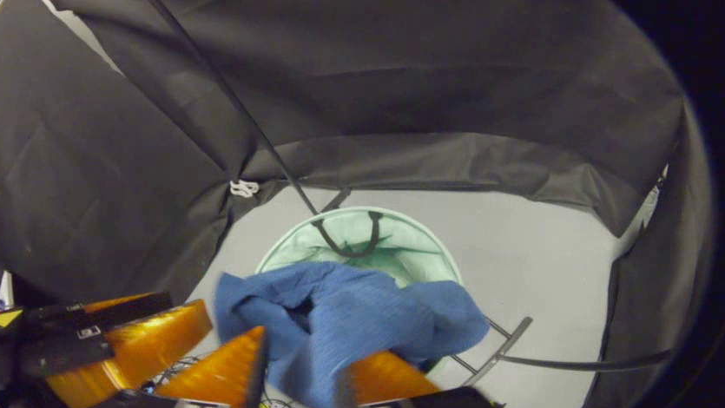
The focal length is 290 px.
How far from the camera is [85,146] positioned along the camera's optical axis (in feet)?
1.845

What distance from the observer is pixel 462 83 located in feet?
1.990

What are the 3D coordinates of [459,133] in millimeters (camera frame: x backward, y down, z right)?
(-754, -231, 291)

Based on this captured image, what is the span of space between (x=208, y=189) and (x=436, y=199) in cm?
81.1

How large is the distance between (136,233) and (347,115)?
0.843m

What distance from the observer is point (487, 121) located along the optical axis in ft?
2.364

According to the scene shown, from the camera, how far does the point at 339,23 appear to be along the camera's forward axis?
0.467 metres

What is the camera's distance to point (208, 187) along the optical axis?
94.1 cm

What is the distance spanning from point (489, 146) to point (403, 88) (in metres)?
0.311

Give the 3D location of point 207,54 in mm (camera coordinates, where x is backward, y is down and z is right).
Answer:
(-484, -409, -327)

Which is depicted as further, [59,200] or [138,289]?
[138,289]

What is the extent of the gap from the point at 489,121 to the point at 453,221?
0.348 m

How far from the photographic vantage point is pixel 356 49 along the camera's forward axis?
0.529 metres

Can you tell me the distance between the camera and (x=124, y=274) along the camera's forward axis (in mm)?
658

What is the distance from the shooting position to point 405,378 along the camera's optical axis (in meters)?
0.099

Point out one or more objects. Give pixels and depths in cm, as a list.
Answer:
- thin black stand pole (235, 102): 44.2 cm

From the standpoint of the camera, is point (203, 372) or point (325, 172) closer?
point (203, 372)

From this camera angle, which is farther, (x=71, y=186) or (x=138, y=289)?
(x=138, y=289)
